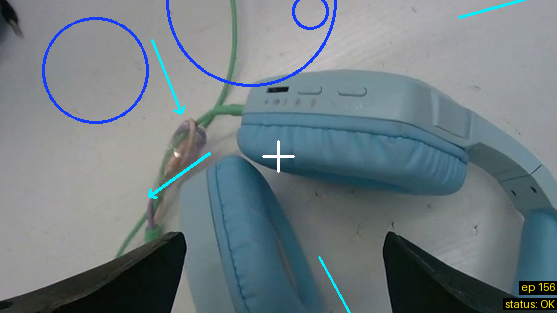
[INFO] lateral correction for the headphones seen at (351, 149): Right.
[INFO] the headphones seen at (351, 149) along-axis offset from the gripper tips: 1.7 inches.
